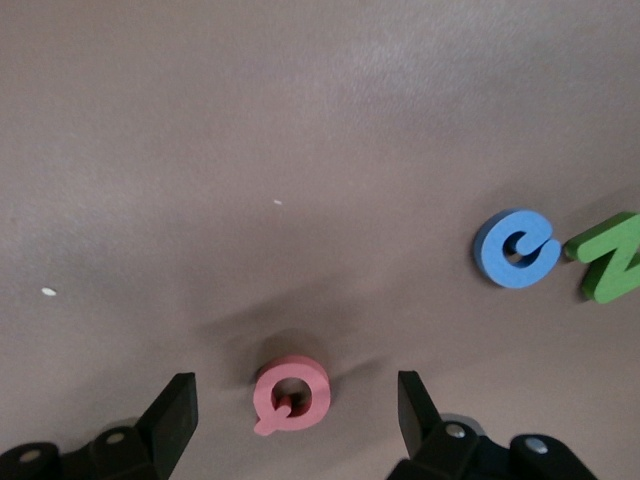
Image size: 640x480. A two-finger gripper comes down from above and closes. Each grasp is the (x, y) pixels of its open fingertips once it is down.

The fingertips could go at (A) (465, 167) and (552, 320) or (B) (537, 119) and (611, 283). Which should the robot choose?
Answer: A

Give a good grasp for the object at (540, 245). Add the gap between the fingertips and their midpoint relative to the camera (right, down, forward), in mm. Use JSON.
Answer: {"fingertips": [[482, 304], [542, 186]], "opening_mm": 54, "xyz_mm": [79, 2, 160]}

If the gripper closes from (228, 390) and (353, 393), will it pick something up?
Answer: Yes

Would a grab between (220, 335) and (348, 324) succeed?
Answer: No

